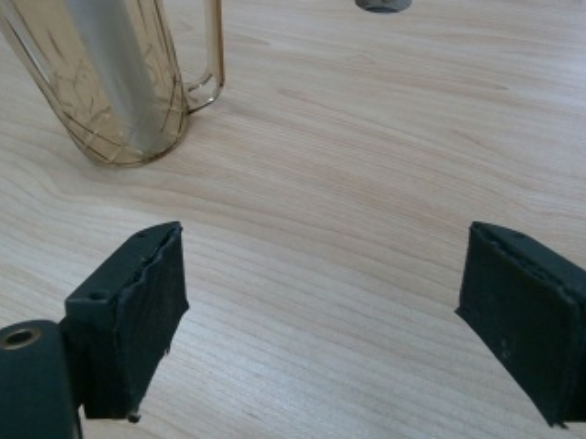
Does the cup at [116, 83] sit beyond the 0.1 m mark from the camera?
Yes.

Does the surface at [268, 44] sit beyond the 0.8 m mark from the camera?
No.

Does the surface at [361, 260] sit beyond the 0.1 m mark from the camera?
Yes.

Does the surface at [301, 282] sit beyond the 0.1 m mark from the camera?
Yes.

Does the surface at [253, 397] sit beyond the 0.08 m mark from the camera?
Yes.

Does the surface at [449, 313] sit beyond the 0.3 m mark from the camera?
No.

